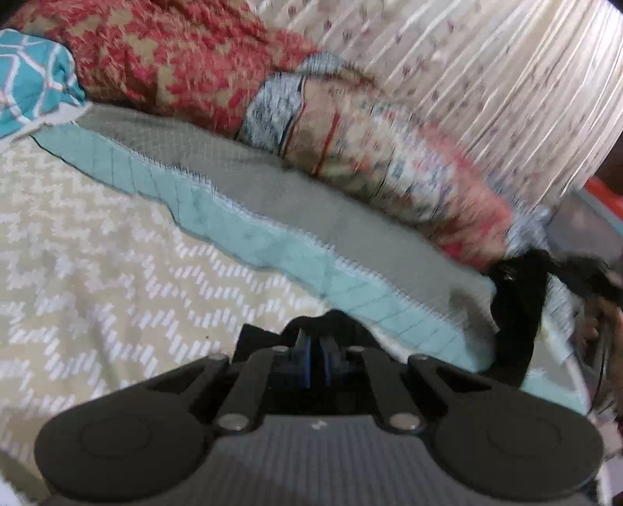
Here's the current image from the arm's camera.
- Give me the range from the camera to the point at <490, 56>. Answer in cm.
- About 77.1 cm from the camera.
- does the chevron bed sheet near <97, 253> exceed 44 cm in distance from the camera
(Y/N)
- N
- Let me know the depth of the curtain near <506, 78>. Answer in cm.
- The depth is 81.5 cm.
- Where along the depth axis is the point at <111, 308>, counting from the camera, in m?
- Roughly 0.153 m.
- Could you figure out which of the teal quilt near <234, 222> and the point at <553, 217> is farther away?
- It would be the point at <553, 217>.
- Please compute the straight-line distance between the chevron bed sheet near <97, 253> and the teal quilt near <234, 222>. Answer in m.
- Looks like 0.158 m.
